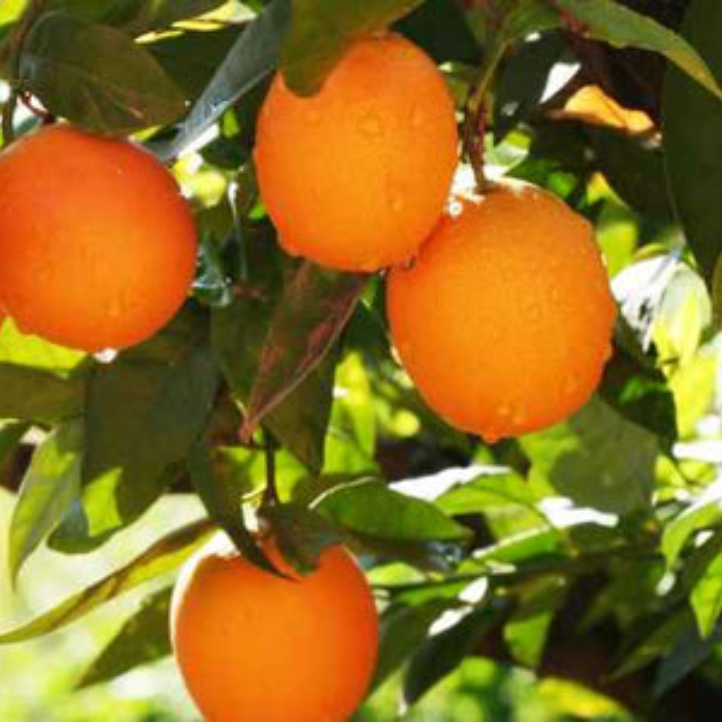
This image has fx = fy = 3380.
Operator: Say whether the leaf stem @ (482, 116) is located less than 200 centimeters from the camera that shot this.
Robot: Yes
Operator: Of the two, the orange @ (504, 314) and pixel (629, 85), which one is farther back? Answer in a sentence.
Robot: Of the orange @ (504, 314) and pixel (629, 85), the one with the larger depth is pixel (629, 85).
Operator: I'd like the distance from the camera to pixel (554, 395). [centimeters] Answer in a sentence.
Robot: Pixel (554, 395) appears at a camera distance of 103.4 centimeters.
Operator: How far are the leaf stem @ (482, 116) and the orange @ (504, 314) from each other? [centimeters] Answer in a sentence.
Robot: The actual distance between the leaf stem @ (482, 116) and the orange @ (504, 314) is close to 7.4 centimeters.
